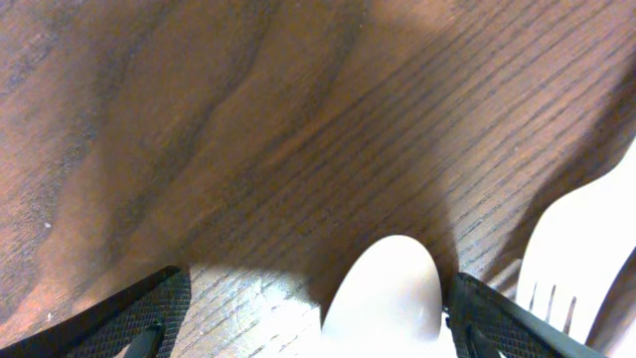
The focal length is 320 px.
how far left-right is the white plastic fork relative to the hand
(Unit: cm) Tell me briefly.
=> Roughly 7.5 cm right.
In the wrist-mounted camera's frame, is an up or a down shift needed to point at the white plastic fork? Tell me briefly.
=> It has to go up to point at the white plastic fork.
